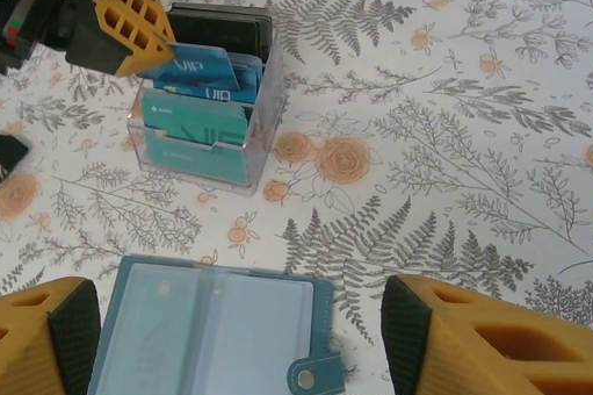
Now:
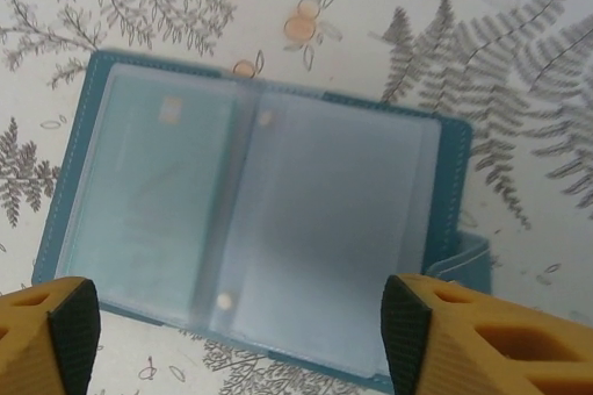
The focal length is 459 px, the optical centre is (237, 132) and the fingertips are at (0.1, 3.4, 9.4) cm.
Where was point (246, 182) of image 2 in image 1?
[207, 328]
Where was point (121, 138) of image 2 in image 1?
[136, 307]
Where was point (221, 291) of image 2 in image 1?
out of view
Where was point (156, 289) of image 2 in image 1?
out of view
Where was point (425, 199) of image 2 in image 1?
[307, 330]
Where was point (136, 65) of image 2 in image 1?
[146, 263]
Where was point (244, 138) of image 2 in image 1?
[205, 302]
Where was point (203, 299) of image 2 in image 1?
out of view
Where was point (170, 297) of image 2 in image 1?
out of view
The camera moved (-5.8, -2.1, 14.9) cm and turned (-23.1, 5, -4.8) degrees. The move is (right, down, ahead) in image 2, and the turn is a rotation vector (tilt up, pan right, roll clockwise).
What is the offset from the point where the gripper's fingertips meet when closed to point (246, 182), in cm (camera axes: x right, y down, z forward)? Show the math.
In image 1: (207, 328)
Lens distortion: small
With the camera's turn undone = (207, 328) rotated by (23.1, -5, 4.8) degrees = (162, 129)
Disparity in x = 162 − 246 = -84 px
Pixels from centre = 162 − 237 = -75 px
Depth = (focal length × move right − pixels from centre × move ahead) / disparity = (459 × (-5.8) − (-75) × 14.9) / (-84) = (-2662.2 − (-1117.5)) / (-84) = -1544.7 / (-84) = 18.4 cm
Right of the camera = (x − centre x) × depth / focal length = (246 − 237) × 18.4 / 459 = 0.4 cm
Down from the camera = (y − centre y) × depth / focal length = (182 − 132) × 18.4 / 459 = 2.0 cm
Offset = (right, down, depth) − fingertips = (0.4, 2.0, 18.4) − (0.1, 3.4, 9.4) = (0.3, -1.4, 9.0) cm
Between the fingers? no
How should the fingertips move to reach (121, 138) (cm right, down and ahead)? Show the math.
In image 1: (136, 307)
Lens distortion: small
With the camera's turn undone = (136, 307) rotated by (23.1, -5, 4.8) degrees = (94, 106)
Disparity in y = 106 − 138 = -32 px
Pixels from centre = 106 − 132 = -26 px
Depth = (focal length × move down − pixels from centre × move ahead) / disparity = (459 × (-2.1) − (-26) × 14.9) / (-32) = (-963.9 − (-387.4)) / (-32) = -576.5 / (-32) = 18.0 cm
Right of the camera = (x − centre x) × depth / focal length = (121 − 237) × 18.0 / 459 = -4.5 cm
Down from the camera = (y − centre y) × depth / focal length = (138 − 132) × 18.0 / 459 = 0.2 cm
Offset = (right, down, depth) − fingertips = (-4.5, 0.2, 18.0) − (0.1, 3.4, 9.4) = (-4.6, -3.2, 8.6) cm
Between the fingers? no
